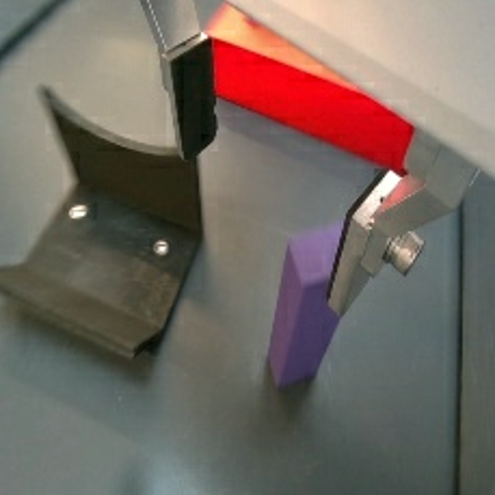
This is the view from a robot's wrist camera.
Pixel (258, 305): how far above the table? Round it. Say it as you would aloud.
zero centimetres
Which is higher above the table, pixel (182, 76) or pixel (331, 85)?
pixel (182, 76)
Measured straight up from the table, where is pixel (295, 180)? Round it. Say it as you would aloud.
zero centimetres
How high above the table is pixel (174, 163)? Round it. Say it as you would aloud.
six centimetres
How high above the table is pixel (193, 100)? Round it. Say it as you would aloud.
twelve centimetres
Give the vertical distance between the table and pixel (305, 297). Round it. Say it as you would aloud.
nine centimetres
